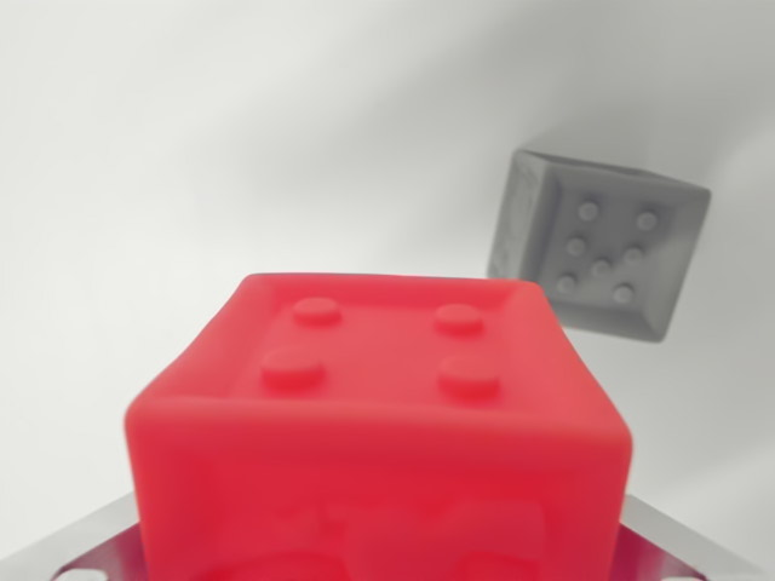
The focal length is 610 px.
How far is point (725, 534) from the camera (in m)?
0.295
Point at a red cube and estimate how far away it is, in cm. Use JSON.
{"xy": [354, 429], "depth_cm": 6.7}
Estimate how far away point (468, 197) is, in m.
0.249
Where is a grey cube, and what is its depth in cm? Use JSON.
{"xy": [603, 235], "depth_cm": 20.2}
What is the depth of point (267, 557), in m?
0.073
